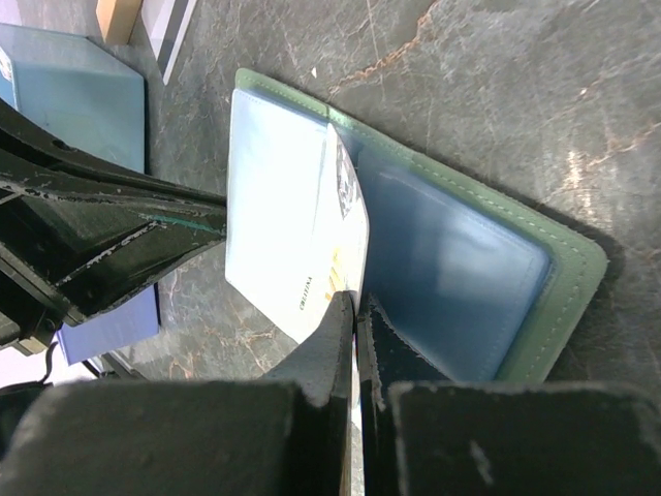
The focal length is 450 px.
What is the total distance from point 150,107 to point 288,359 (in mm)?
269

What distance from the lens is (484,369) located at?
0.11 m

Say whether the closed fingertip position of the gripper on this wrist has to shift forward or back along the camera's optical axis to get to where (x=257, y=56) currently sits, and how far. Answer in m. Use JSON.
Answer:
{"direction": "forward", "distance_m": 0.039}

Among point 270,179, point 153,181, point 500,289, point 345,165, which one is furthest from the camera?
point 153,181

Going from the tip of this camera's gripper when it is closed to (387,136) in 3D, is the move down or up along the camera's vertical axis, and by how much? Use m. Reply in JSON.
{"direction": "up", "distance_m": 0.052}

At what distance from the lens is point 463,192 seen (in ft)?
0.38

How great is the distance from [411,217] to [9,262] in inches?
6.36

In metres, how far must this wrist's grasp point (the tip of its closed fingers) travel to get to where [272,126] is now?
0.07

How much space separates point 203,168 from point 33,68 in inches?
4.42

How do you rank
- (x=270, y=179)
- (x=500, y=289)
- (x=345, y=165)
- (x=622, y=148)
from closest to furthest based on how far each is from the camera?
(x=622, y=148) → (x=500, y=289) → (x=345, y=165) → (x=270, y=179)

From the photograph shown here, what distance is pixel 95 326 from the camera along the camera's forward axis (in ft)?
1.17

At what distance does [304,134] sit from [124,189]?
0.296ft

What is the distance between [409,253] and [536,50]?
61mm

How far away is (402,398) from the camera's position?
0.03 m

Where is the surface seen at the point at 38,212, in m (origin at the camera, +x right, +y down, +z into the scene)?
(-0.119, -0.015, 0.190)

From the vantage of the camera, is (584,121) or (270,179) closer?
(584,121)

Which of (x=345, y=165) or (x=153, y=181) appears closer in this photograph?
(x=345, y=165)

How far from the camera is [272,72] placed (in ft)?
0.60

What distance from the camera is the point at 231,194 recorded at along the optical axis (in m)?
0.20

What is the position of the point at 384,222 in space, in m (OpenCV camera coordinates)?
(0.017, -0.008, 0.136)

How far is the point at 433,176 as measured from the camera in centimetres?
12.3

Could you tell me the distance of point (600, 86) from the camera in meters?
0.09

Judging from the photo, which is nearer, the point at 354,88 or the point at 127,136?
the point at 354,88

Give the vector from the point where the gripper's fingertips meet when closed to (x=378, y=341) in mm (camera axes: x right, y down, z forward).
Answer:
(1, 3, -51)

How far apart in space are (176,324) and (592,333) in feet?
1.05

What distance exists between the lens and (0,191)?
18.2 centimetres

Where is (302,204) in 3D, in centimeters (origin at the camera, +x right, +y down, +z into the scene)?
(-1.0, -1.6, 16.5)
